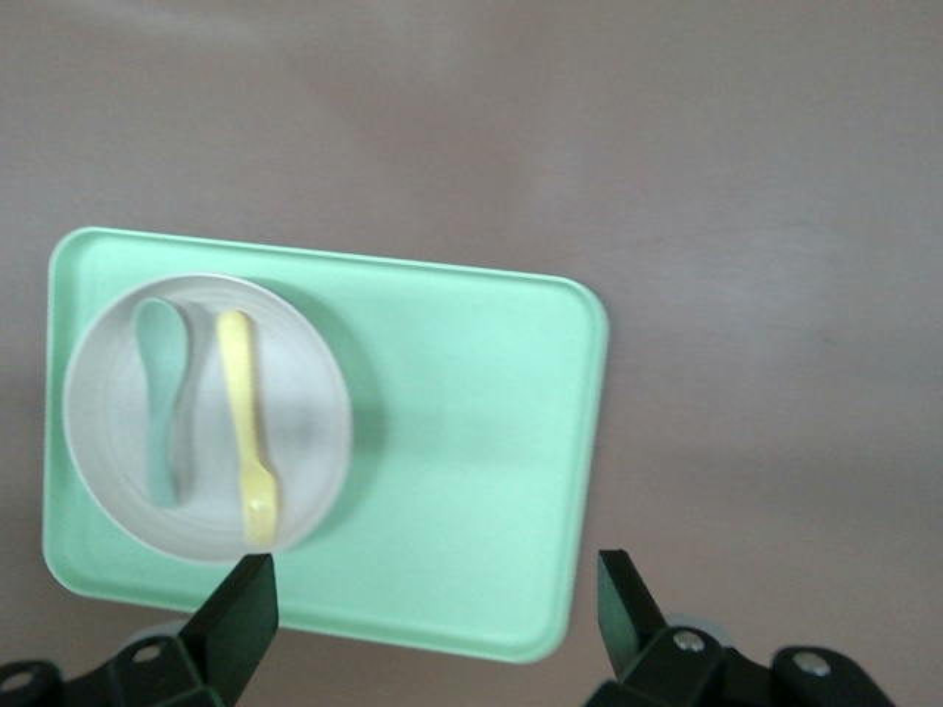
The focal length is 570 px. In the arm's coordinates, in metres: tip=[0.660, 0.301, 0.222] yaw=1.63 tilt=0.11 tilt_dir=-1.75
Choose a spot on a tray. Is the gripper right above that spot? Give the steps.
Tray: pixel (472, 427)
Going straight down, the gripper lands at: (489, 414)
Offset right in the image ~ -0.013 m
Offset up in the image ~ -0.008 m
Image right, in the arm's axes = (cos(yaw), sin(yaw)) = (cos(1.63), sin(1.63)) = (-0.059, 0.998)
Image up, in the arm's axes = (-sin(yaw), cos(yaw)) = (-0.998, -0.059)
Move = offset right * image right + offset up * image up = -0.013 * (-0.059, 0.998) + (-0.008) * (-0.998, -0.059) = (0.009, -0.013) m
New position = tip + move = (0.660, 0.301) + (0.009, -0.013) = (0.669, 0.288) m
Distance to move = sqrt(0.009**2 + (-0.013)**2) = 0.016 m
Lined up (within 0.02 m)? 0.016 < 0.02, so yes
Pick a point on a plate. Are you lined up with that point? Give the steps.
Plate: pixel (311, 414)
Going straight down, the gripper lands at: (489, 414)
Offset right in the image ~ -0.122 m
Offset up in the image ~ 0.000 m
Image right, in the arm's axes = (cos(yaw), sin(yaw)) = (cos(1.63), sin(1.63)) = (-0.059, 0.998)
Image up, in the arm's axes = (-sin(yaw), cos(yaw)) = (-0.998, -0.059)
Move = offset right * image right + offset up * image up = -0.122 * (-0.059, 0.998) + 0.000 * (-0.998, -0.059) = (0.007, -0.122) m
New position = tip + move = (0.660, 0.301) + (0.007, -0.122) = (0.667, 0.179) m
Distance to move = sqrt(0.007**2 + (-0.122)**2) = 0.122 m
Lined up (within 0.02 m)? 0.122 >= 0.02, so no
